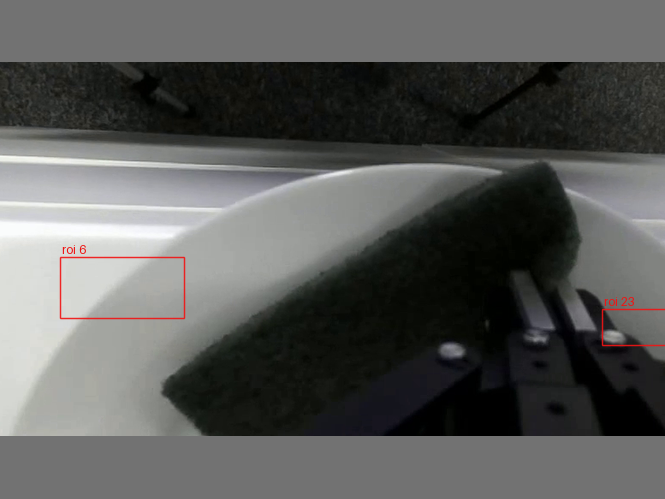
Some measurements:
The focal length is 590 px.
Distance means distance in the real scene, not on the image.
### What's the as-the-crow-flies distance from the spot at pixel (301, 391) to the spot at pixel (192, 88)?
about 94.8 cm

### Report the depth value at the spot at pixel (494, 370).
about 12.1 cm

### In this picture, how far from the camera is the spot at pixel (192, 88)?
about 103.6 cm

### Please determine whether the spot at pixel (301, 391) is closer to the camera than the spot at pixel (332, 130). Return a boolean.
true

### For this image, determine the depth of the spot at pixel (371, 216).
about 17.0 cm

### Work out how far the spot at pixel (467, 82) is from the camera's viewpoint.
about 102.0 cm

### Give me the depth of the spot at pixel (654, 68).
about 100.4 cm

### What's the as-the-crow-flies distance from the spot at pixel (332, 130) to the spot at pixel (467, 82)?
about 25.3 cm

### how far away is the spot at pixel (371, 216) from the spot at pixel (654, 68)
about 106.0 cm

